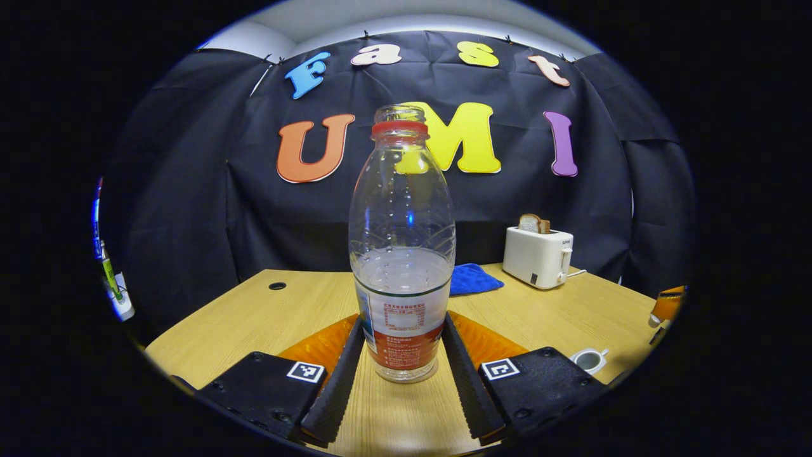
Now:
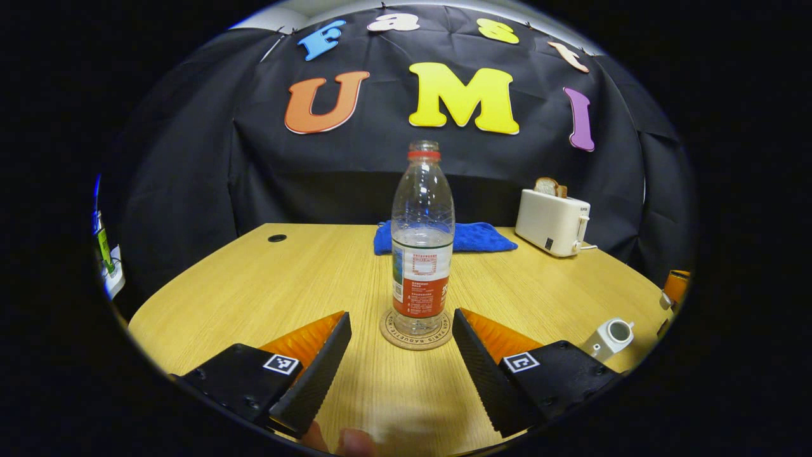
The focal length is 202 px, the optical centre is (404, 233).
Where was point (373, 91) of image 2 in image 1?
[358, 137]
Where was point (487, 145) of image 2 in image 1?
[470, 187]
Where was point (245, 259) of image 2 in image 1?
[249, 306]
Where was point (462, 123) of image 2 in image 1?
[445, 167]
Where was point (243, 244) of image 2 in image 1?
[246, 290]
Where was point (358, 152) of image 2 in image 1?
[348, 202]
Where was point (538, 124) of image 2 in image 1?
[519, 157]
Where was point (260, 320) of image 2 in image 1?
hidden
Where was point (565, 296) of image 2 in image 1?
[548, 329]
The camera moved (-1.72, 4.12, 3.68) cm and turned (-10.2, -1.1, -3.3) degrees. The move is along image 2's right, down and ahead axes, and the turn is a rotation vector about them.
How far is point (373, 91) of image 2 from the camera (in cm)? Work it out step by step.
Same point in image 1: (358, 137)
Lens distortion: too large to triangulate
Depth ~ 43.9 cm
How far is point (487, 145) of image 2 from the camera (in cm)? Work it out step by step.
Same point in image 1: (470, 187)
Lens distortion: too large to triangulate
Depth ~ 48.4 cm
